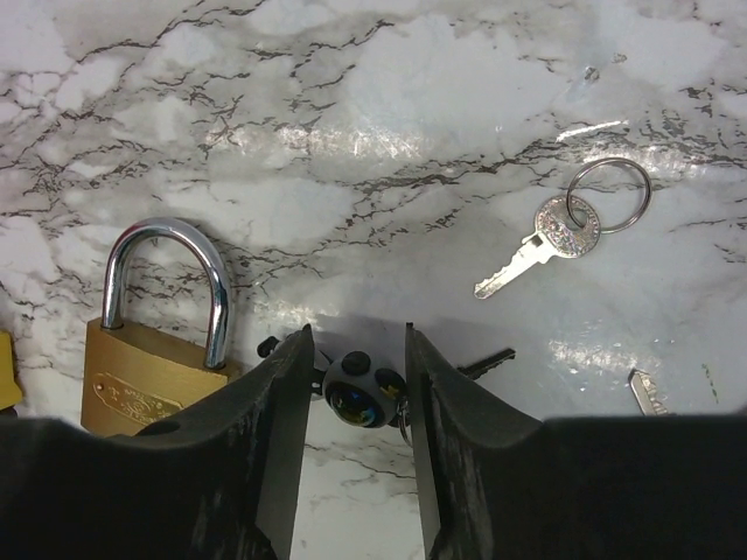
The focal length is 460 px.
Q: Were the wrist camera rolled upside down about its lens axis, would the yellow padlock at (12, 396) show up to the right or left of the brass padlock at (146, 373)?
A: right
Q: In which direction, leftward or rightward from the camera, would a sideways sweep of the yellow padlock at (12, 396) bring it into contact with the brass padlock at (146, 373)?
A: rightward
